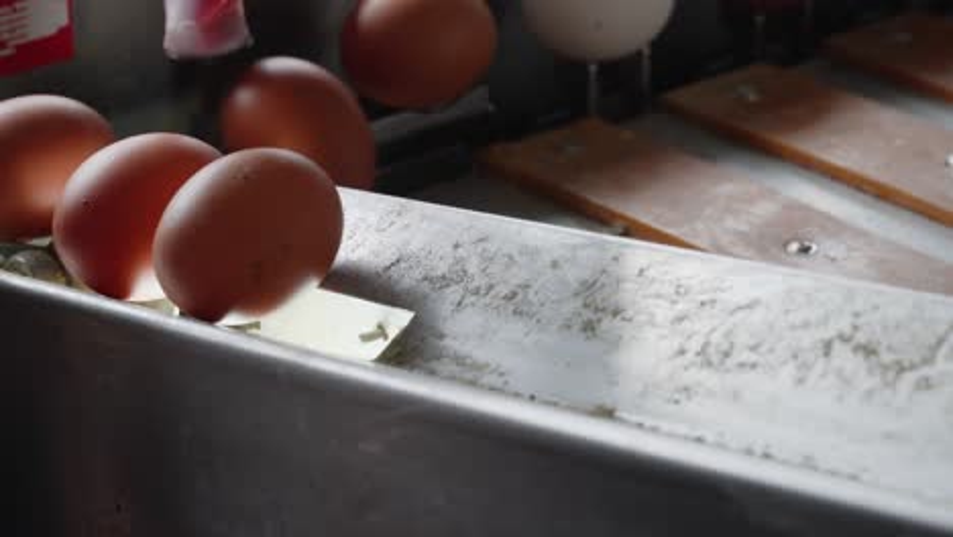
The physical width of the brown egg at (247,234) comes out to 4 centimeters.
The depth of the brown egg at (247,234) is 63 centimeters.
